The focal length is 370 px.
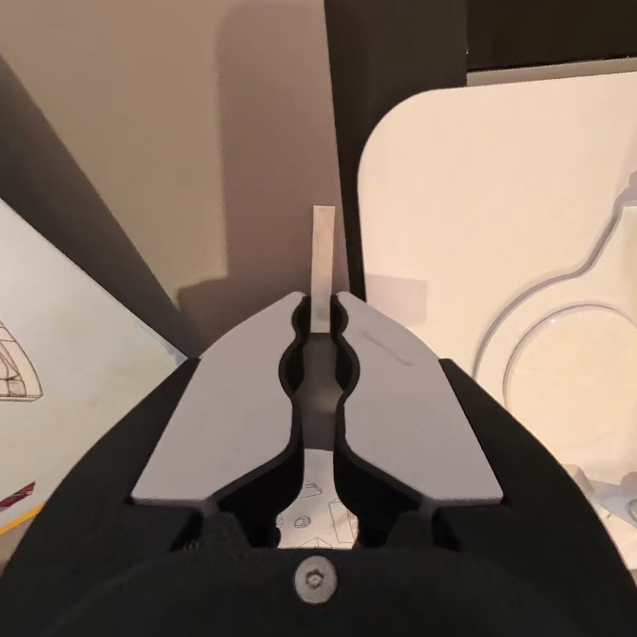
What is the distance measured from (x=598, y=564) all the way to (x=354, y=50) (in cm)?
14.9

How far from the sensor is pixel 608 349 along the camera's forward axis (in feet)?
0.50

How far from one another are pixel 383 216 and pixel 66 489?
120 mm

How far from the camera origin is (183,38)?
12.2 centimetres

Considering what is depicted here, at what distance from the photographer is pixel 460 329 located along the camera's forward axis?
0.15 metres

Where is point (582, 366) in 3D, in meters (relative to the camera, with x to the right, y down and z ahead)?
(0.110, 0.020, 0.152)

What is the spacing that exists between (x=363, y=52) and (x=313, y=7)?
0.068 feet

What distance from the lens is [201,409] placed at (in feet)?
0.27

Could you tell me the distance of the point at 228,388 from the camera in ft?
0.28

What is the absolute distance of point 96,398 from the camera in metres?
0.13

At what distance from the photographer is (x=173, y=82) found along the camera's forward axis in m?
0.12

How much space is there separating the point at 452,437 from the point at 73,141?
146 mm

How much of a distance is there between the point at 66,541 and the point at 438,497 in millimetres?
60

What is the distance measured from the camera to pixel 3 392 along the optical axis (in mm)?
119

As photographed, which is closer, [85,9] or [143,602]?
[143,602]

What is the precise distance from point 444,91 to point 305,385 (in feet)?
0.39

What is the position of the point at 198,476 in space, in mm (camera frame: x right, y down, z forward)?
(-22, 29, 67)

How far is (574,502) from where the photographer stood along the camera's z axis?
62mm

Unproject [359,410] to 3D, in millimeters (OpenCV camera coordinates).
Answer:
(9, 20, 80)
